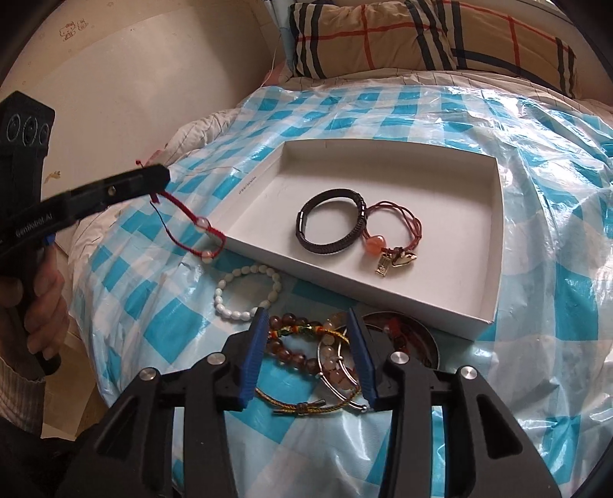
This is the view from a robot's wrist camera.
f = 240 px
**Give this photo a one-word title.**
Bracelets

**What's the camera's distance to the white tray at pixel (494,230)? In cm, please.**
15.4

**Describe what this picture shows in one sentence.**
Several bracelets lie in and around a shallow white box on a checked plastic sheet, while a hand-held black gripper on the left holds another bracelet and a second gripper's jaws reach in from the bottom.

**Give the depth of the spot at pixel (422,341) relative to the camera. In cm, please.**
13.8

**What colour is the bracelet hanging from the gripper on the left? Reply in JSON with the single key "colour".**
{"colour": "red"}

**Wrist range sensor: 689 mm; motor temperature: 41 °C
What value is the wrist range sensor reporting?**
689 mm

